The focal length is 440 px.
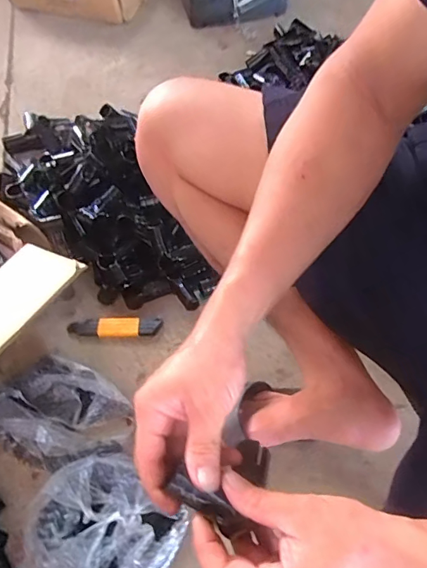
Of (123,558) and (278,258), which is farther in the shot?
(123,558)

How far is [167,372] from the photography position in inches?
13.47

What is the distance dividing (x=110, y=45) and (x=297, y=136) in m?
0.97

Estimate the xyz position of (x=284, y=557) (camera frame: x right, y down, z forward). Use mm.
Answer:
(49, 188, 277)

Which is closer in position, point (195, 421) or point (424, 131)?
point (195, 421)

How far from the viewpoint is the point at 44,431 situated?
1.982ft

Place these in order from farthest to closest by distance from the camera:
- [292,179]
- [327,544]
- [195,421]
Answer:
[292,179], [195,421], [327,544]

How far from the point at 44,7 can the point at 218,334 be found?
3.941 feet

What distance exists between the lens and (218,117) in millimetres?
482

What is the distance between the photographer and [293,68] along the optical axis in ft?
3.26

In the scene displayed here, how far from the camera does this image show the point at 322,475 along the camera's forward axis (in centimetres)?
59.7

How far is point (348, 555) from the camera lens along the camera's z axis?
0.881 ft

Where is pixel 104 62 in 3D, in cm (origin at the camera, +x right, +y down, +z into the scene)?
(-25.6, -51.3, 115.7)

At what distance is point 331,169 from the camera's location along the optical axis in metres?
0.37

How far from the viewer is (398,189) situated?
457 millimetres

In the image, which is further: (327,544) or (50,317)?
(50,317)

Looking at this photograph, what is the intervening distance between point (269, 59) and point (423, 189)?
745 millimetres

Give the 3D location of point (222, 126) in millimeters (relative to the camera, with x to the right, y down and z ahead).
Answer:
(10, -155, 478)

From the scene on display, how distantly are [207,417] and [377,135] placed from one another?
26.2 cm

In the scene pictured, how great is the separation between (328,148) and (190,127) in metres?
0.18

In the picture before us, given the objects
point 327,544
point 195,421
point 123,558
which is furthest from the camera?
point 123,558

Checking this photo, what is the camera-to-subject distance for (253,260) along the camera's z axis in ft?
1.22

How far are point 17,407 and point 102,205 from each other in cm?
34.9
